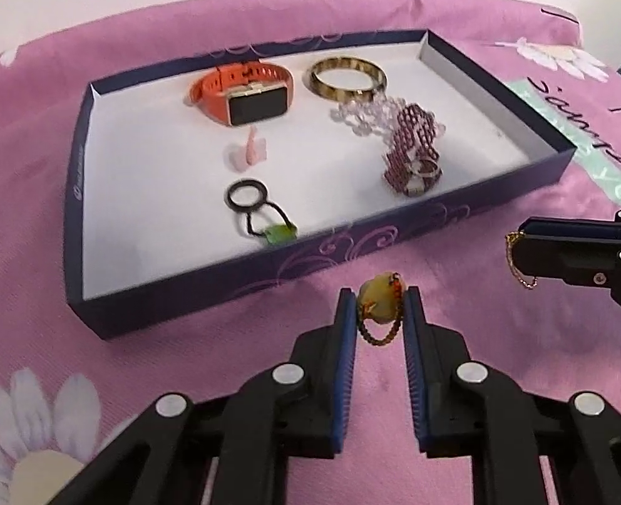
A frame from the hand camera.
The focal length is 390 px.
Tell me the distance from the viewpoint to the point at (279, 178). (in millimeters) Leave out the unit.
217

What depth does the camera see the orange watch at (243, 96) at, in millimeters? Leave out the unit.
228

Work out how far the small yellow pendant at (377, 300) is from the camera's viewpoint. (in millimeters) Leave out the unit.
124

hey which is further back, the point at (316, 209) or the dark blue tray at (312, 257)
point at (316, 209)

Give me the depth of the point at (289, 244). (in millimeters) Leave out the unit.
154

